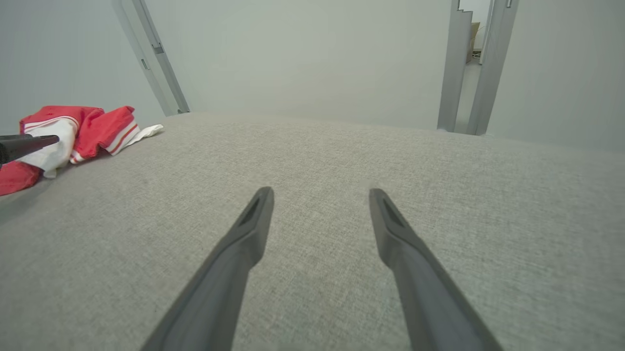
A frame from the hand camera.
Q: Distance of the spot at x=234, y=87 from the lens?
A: 0.770 meters
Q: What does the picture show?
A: Two gripper fingers reach over a mostly empty grey surface, with a crumpled red and white cloth at the left and pale panels behind.
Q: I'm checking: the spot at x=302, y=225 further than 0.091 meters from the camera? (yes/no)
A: yes
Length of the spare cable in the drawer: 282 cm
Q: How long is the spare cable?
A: 282 cm
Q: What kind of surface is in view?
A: A flat, grey, speckled surface
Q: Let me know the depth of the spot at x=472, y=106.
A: 0.473 meters
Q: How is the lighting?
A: The lighting is even and fairly soft, with no harsh shadows.
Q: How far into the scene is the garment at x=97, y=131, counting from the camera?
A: 0.347 meters
